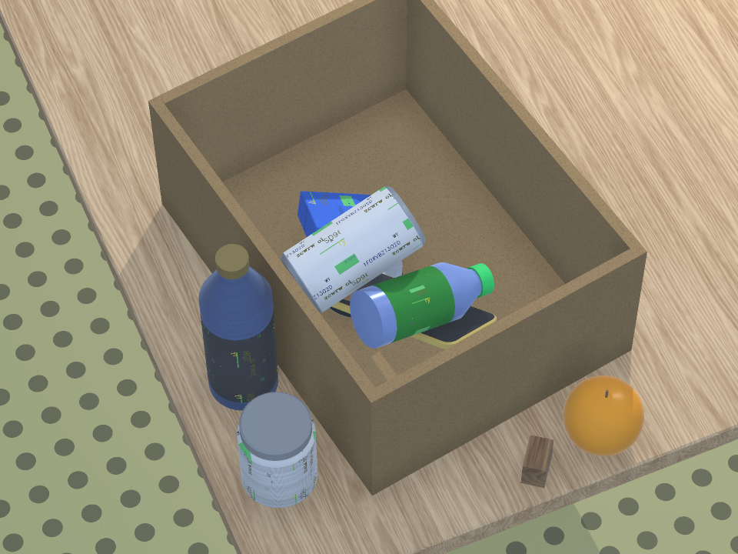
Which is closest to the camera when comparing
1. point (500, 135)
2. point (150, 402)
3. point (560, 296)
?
point (560, 296)

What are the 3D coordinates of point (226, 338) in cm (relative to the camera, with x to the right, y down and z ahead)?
(-13.1, 5.6, 219.2)

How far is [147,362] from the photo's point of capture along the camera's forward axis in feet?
10.572

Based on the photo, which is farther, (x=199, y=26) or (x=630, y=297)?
(x=199, y=26)

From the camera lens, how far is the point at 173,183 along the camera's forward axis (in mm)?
2355

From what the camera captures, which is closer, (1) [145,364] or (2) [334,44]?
(2) [334,44]

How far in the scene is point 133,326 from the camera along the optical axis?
325.4 cm

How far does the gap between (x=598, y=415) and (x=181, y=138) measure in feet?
1.549

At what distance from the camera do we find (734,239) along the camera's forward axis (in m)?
2.405

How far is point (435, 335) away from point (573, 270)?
7.80 inches

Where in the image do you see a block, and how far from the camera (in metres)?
[536, 461], 2.227 metres

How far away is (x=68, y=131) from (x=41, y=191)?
2.981 feet

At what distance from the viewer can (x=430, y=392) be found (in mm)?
2154

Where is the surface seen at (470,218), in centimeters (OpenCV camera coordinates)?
(10.2, -5.9, 241.8)

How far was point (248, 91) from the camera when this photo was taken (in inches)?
92.68

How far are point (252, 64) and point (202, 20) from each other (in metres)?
0.262

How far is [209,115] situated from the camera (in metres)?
2.347

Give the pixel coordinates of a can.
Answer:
(354,248)

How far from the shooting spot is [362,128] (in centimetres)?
248.3
